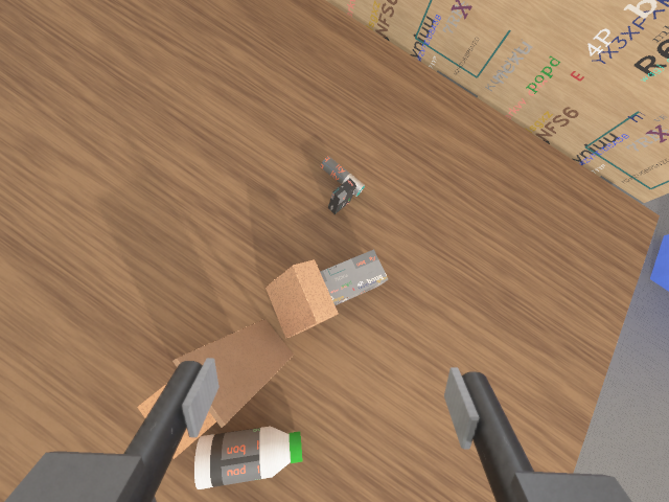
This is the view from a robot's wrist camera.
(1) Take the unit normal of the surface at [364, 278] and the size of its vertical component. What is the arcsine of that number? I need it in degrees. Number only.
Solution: 90
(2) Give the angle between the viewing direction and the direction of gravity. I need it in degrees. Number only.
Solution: 18
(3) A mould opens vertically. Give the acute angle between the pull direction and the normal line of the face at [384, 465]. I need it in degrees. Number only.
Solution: 0
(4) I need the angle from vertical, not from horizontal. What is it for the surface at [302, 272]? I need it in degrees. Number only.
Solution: 61
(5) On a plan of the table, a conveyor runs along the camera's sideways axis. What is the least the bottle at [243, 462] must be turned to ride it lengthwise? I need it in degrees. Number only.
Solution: 6
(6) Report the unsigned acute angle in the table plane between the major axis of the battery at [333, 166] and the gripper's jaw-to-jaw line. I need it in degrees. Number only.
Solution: 37
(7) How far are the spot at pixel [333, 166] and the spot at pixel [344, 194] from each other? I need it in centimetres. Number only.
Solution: 6.9
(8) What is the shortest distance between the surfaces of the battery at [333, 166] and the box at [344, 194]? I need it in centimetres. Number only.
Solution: 0.8
